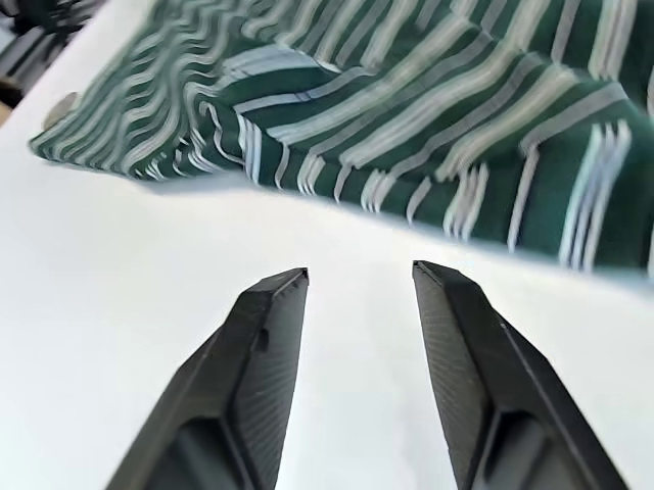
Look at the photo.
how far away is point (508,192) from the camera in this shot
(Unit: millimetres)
about 140 mm

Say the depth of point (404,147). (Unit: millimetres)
about 170 mm

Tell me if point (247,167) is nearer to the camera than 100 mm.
no

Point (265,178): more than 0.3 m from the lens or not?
no

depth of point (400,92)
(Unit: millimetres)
about 179 mm

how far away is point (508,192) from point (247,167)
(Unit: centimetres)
about 15.7 cm

